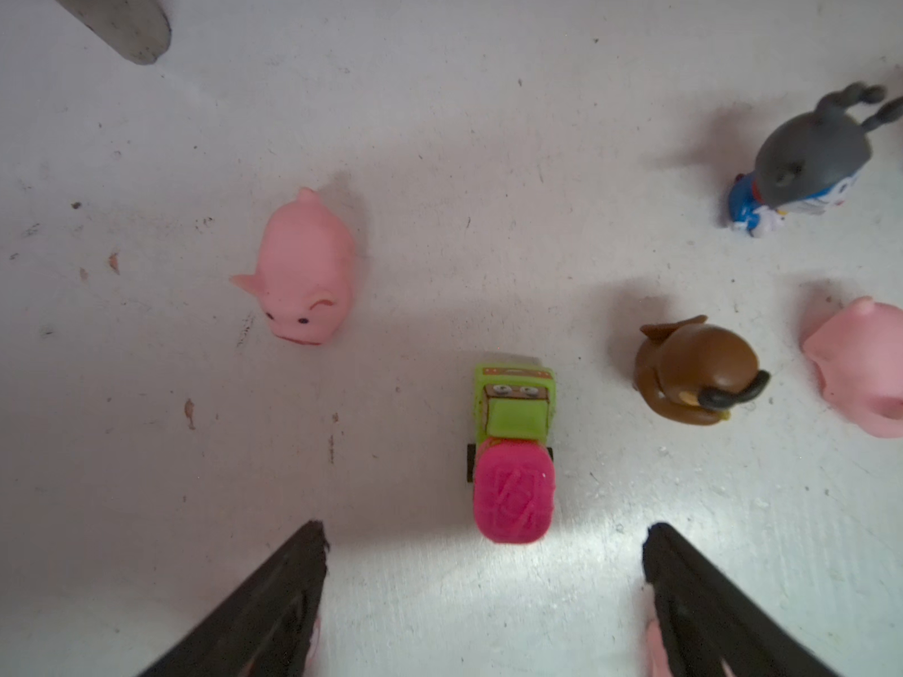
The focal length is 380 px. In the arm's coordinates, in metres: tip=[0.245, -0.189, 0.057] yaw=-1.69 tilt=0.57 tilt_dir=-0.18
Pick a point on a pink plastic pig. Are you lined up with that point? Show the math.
Pink plastic pig: at (305, 272)
Going straight down, the gripper lands at: (481, 516)
Offset right in the image ≈ -0.058 m
Offset up in the image ≈ 0.072 m
Image right, in the arm's axes = (cos(yaw), sin(yaw)) = (cos(-1.69), sin(-1.69)) = (-0.119, -0.993)
Image up, in the arm's axes = (-sin(yaw), cos(yaw)) = (0.993, -0.119)
Move = offset right × image right + offset up × image up = -0.058 × (-0.119, -0.993) + 0.072 × (0.993, -0.119) = (0.078, 0.049) m
Goal = tip + move = (0.245, -0.189) + (0.078, 0.049) = (0.323, -0.140) m
Distance to move = √(0.078² + 0.049²) = 0.092 m
Lined up (within 0.02 m)? 0.092 ≥ 0.02, so no
